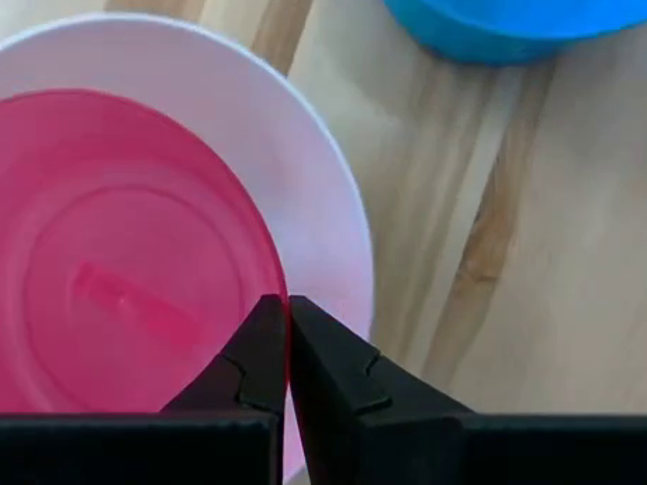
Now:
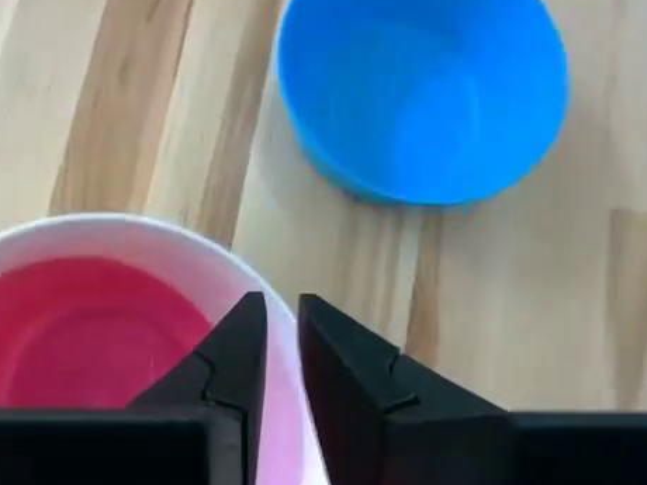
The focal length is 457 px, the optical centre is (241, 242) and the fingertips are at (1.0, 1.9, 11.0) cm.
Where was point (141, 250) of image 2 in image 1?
[172, 75]
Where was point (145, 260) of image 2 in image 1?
[176, 94]
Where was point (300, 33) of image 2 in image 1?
out of view
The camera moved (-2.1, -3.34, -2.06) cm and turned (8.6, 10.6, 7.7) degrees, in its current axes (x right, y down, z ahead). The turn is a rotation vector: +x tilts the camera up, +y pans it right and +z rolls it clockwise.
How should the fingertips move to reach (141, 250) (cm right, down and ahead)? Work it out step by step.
Same point in image 1: (172, 75)
Lens distortion: small
With the camera's turn undone = (172, 75) rotated by (-8.6, -10.6, -7.7) degrees = (69, 159)
Shift in y = 159 − 250 = -91 px
Pixels from centre = 159 − 242 = -83 px
Depth = (focal length × move down − pixels from centre × move ahead) / shift = (457 × (-3.34) − (-83) × (-2.06)) / (-91) = (-1526.38 − 170.98) / (-91) = -1697.36 / (-91) = 18.7 cm
Right of the camera = (x − centre x) × depth / focal length = (141 − 241) × 18.7 / 457 = -4.1 cm
Down from the camera = (y − centre y) × depth / focal length = (250 − 242) × 18.7 / 457 = 0.3 cm
From the fingertips = (right, down, depth) − fingertips = (-4.1, 0.3, 18.7) − (1.0, 1.9, 11.0) = (-5.1, -1.6, 7.7) cm
Is that point where the fingertips would close? no
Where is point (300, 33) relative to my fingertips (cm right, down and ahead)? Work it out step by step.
Same point in image 1: out of view, so can't triangulate
Depth ≈ 20.5 cm
Right of the camera = (x − centre x) × depth / focal length = (300 − 241) × 20.5 / 457 = 2.6 cm
Down from the camera = (y − centre y) × depth / focal length = (33 − 242) × 20.5 / 457 = -9.4 cm
From the fingertips = (right, down, depth) − fingertips = (2.6, -9.4, 20.5) − (1.0, 1.9, 11.0) = (1.6, -11.3, 9.5) cm
Is that point where the fingertips would close? no
